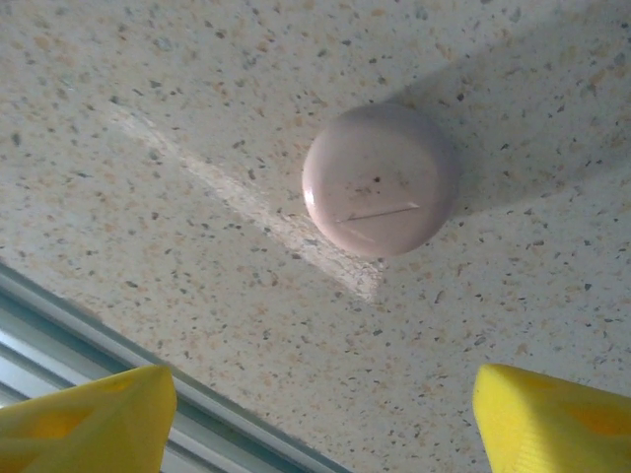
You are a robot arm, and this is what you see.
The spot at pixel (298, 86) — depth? 5.0 inches.
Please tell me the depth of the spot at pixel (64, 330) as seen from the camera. 7.5 inches.
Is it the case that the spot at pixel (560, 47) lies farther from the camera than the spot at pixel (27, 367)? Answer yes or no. No.
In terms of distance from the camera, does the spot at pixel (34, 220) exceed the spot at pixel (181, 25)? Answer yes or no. Yes.
